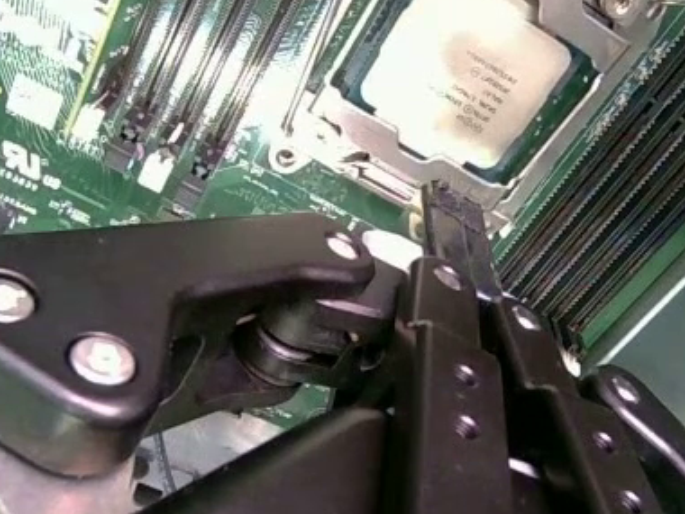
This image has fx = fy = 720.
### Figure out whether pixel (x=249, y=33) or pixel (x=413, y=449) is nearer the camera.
pixel (x=413, y=449)

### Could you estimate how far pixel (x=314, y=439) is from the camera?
81 millimetres

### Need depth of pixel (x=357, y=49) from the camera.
185 millimetres

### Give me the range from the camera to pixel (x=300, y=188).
210 millimetres

